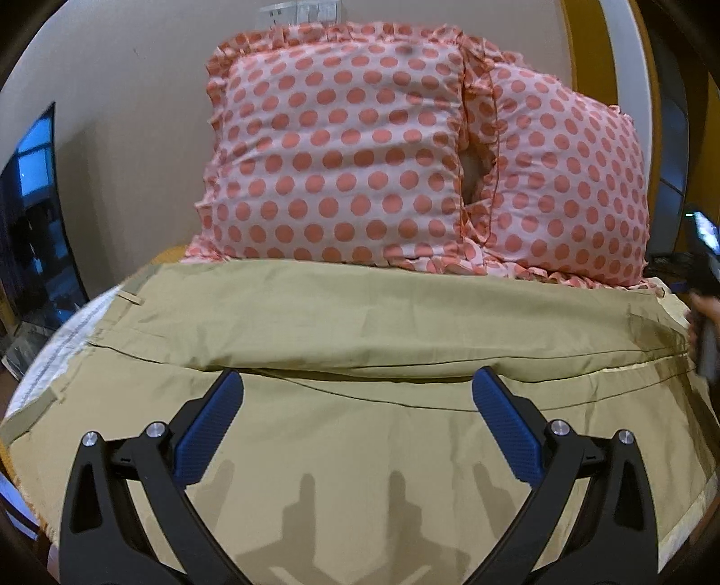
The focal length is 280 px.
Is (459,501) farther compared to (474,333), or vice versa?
(474,333)

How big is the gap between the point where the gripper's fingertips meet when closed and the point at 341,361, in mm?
85

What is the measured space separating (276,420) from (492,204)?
44.7cm

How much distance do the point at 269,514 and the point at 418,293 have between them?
26.5 centimetres

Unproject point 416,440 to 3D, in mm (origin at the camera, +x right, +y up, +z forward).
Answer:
(39, -100, 168)

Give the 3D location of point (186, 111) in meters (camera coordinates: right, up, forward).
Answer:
(-0.380, 0.401, 0.419)

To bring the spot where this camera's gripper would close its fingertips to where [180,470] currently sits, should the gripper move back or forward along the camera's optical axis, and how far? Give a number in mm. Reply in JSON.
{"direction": "back", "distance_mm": 78}

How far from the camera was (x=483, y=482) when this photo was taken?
0.137 meters

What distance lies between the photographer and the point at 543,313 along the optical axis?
264 mm

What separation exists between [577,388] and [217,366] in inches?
12.82

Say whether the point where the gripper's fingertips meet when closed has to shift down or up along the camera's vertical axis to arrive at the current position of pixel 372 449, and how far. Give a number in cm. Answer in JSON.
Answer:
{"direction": "down", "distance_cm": 6.9}

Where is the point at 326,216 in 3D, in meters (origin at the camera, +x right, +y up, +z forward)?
(-0.048, 0.111, 0.384)

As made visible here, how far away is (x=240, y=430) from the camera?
0.575 feet

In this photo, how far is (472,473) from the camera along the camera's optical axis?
0.469 feet

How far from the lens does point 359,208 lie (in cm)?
37.8

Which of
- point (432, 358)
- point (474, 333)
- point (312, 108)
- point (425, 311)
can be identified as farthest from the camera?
point (312, 108)

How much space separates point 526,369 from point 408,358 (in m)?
0.112

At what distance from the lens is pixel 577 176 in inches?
12.09

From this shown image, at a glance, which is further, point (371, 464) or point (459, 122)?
point (459, 122)

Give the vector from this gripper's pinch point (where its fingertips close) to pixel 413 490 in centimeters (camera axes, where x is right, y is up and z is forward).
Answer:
(3.3, -8.6, 0.7)

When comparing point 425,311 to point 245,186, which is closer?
point 425,311

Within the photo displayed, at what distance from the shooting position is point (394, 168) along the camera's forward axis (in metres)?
0.370

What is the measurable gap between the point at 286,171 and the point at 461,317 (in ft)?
1.030

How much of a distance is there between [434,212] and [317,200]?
0.559ft

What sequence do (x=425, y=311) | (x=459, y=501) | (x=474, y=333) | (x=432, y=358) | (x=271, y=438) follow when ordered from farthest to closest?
(x=425, y=311) > (x=474, y=333) > (x=432, y=358) > (x=271, y=438) > (x=459, y=501)

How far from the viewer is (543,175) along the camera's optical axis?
0.332 meters

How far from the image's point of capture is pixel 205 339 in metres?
0.231
